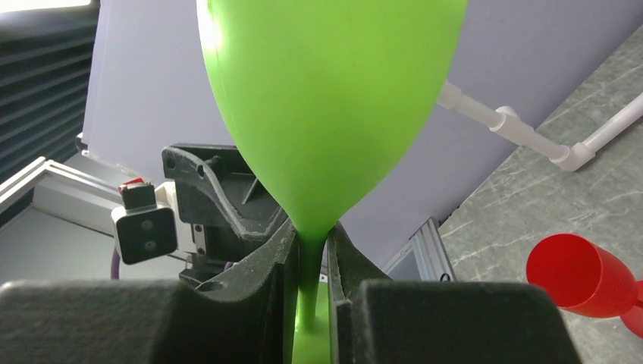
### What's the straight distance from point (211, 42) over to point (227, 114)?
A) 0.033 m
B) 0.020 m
B

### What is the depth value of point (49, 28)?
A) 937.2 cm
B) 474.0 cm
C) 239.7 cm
C

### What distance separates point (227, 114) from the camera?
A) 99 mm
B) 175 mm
A

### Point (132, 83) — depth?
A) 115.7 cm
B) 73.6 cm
B

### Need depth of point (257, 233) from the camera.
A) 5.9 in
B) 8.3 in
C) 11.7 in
A

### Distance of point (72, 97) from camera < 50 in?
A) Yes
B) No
B

